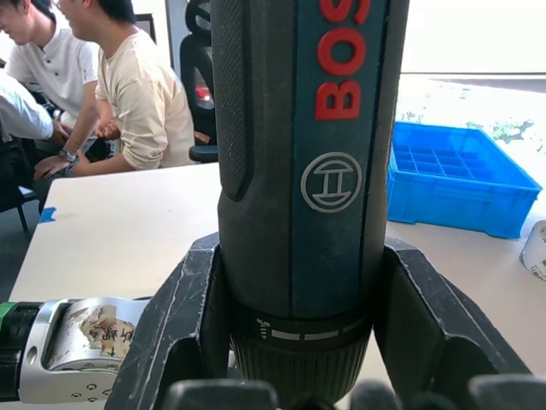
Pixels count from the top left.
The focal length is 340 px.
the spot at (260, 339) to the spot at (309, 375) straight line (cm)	1.4
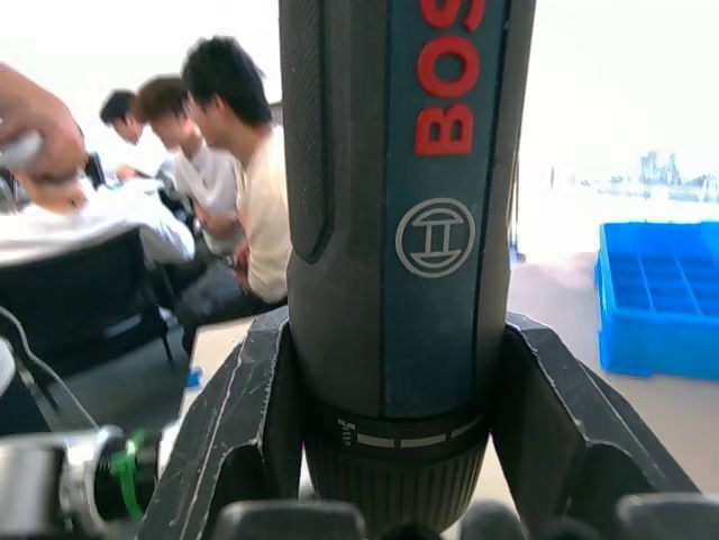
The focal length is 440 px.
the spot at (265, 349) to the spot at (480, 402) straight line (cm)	3.7
